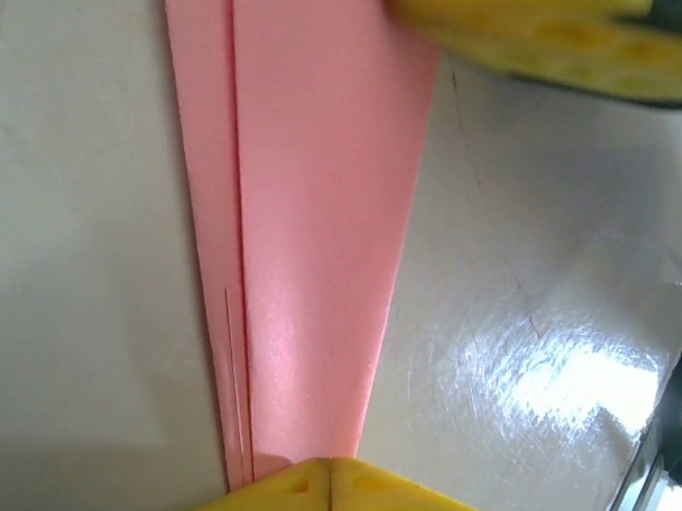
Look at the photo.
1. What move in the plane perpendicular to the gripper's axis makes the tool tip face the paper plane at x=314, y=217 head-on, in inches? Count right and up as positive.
(-0.1, 1.8)
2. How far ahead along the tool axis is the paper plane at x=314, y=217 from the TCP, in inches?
0.5
